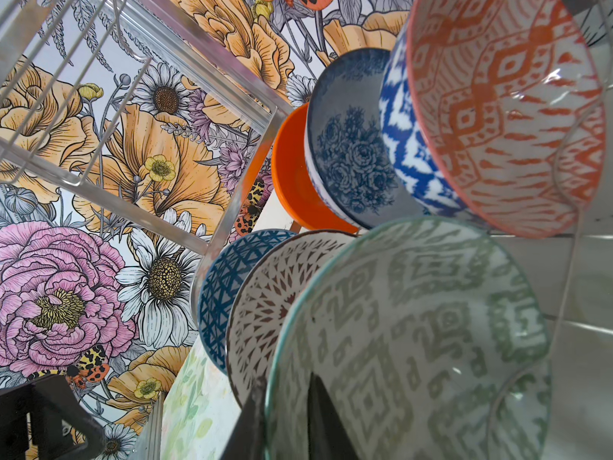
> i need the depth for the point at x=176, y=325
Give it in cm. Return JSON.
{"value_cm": 65.4}
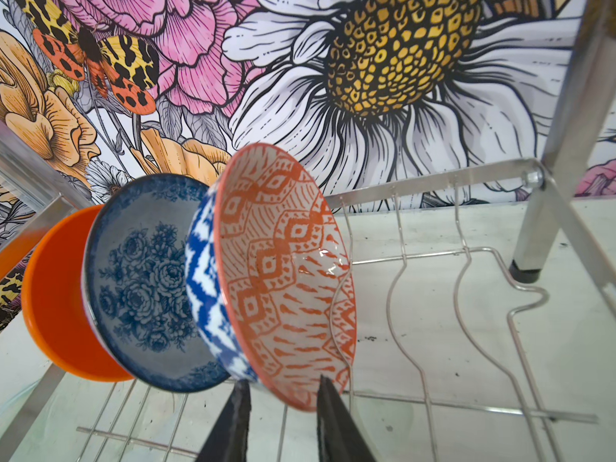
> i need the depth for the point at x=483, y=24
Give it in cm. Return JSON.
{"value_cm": 18.0}
